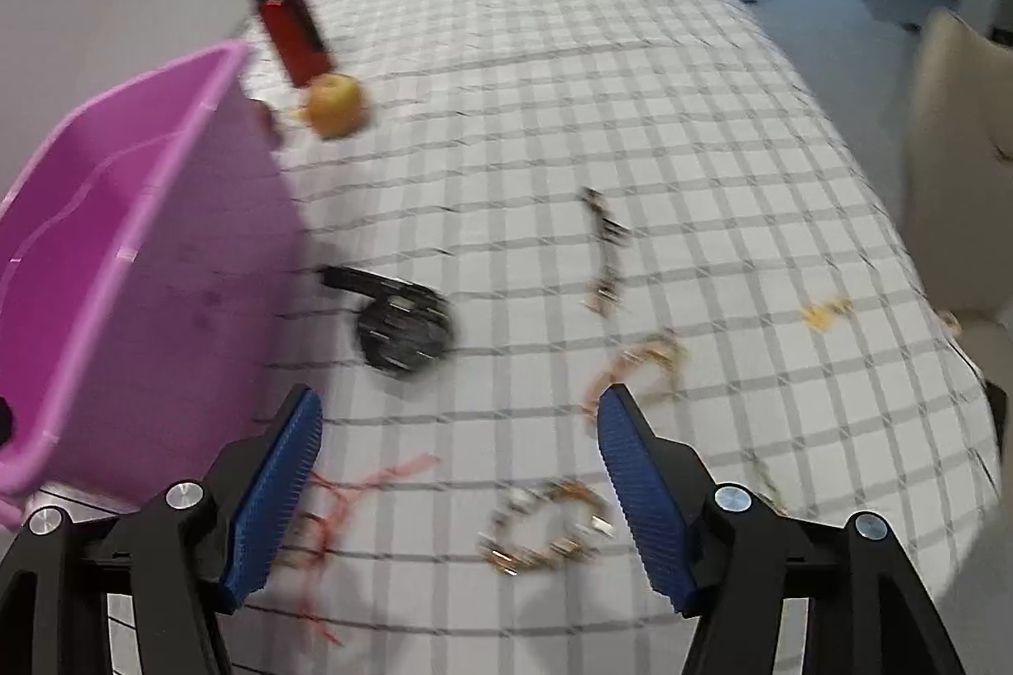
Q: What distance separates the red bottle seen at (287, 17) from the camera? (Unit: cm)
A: 56.3 centimetres
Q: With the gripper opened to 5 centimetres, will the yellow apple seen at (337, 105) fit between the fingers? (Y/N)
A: N
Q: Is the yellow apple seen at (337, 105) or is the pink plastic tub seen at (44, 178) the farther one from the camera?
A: the yellow apple
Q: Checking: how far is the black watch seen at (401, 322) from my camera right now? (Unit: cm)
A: 32.4 centimetres
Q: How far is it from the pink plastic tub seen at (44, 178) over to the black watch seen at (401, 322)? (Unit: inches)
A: 14.7 inches
